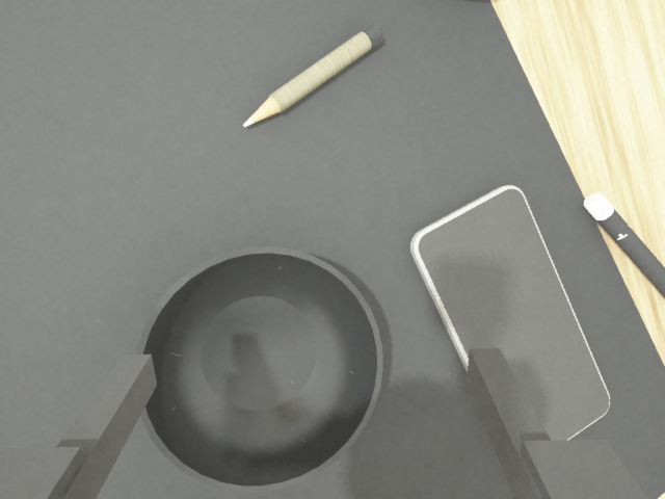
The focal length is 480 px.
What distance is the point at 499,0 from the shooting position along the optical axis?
0.930 ft

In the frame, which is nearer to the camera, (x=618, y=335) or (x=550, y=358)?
(x=550, y=358)

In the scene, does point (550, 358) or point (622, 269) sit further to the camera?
point (622, 269)

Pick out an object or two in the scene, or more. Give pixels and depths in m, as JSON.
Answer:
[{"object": "marker", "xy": [627, 239], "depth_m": 0.297}, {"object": "pen", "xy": [318, 73], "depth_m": 0.249}, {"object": "phone", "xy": [512, 306], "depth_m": 0.283}]

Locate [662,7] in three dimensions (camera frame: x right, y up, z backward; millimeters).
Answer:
(213, 156, -310)

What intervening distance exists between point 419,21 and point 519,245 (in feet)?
0.463

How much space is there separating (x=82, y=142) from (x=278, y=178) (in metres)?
0.097

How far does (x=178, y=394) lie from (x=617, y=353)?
0.892 ft

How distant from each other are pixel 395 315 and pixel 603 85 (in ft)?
0.645

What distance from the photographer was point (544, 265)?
0.943 feet

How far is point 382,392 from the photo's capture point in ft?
0.903

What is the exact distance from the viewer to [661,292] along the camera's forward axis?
31.1 cm

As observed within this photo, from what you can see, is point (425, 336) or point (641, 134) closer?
point (425, 336)

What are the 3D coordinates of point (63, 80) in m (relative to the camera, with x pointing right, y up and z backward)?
(-0.130, 0.081, -0.231)

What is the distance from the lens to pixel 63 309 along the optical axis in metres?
0.235

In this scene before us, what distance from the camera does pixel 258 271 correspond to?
24.1 centimetres

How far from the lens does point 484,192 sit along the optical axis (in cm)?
28.5

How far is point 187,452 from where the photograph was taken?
22.4 cm
